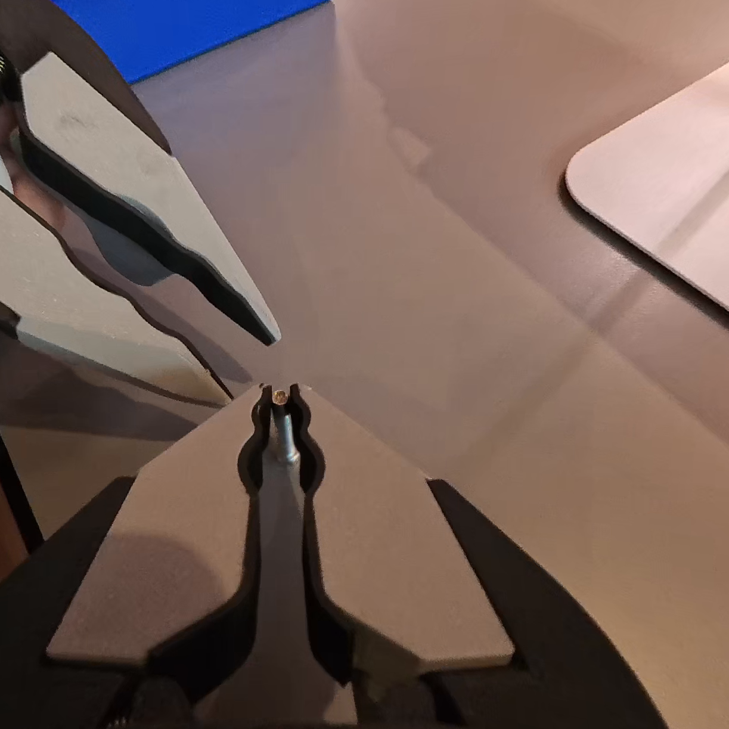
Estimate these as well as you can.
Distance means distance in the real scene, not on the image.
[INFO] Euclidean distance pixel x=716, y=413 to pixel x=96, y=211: 22.5 cm
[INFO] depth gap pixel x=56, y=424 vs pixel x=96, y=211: 3.3 cm
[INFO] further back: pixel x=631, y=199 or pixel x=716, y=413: Pixel x=631, y=199
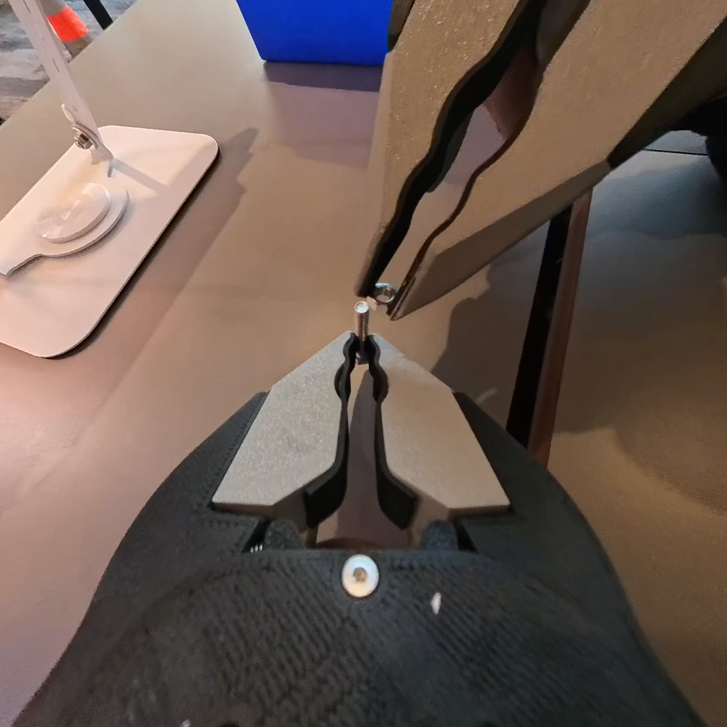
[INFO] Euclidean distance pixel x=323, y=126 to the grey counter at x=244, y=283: 16.5 cm
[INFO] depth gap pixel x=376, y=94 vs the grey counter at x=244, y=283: 5.9 cm
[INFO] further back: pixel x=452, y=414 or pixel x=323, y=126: Pixel x=323, y=126
